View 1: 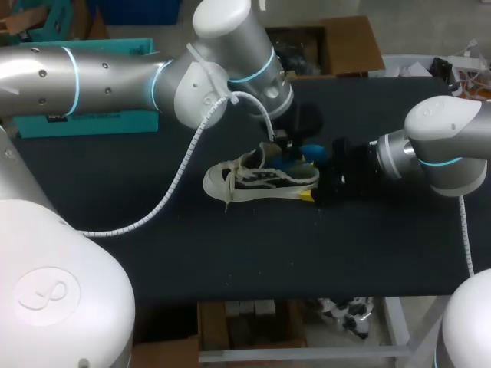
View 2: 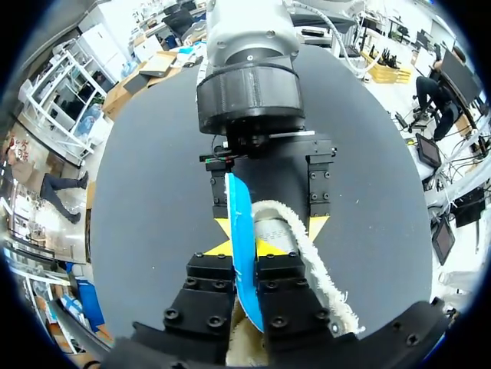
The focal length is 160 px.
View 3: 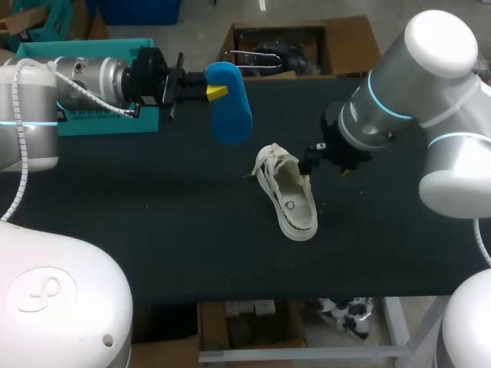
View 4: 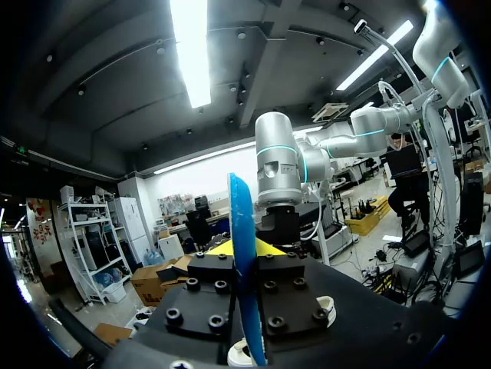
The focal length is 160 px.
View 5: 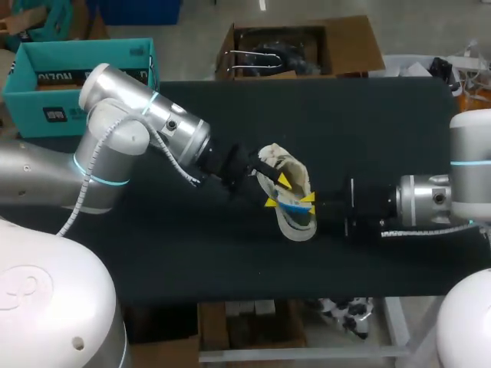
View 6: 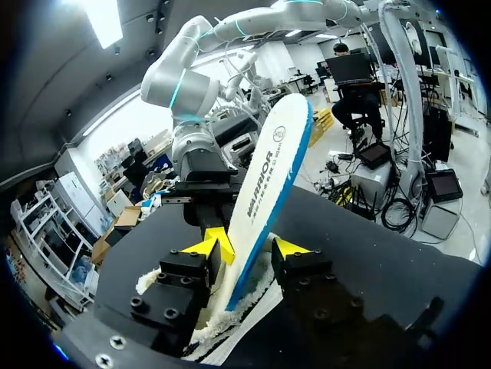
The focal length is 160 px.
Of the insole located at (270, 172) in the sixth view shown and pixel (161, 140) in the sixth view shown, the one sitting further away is pixel (161, 140) in the sixth view shown.
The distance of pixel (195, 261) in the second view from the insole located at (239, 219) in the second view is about 3.5 cm.
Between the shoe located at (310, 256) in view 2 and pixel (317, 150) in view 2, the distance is 8.8 cm.
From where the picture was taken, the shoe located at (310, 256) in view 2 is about 11.4 cm away.
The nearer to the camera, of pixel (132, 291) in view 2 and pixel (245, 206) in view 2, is pixel (245, 206) in view 2.
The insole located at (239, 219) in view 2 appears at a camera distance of 9.1 cm.
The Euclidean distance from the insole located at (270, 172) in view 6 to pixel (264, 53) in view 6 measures 648.7 cm.
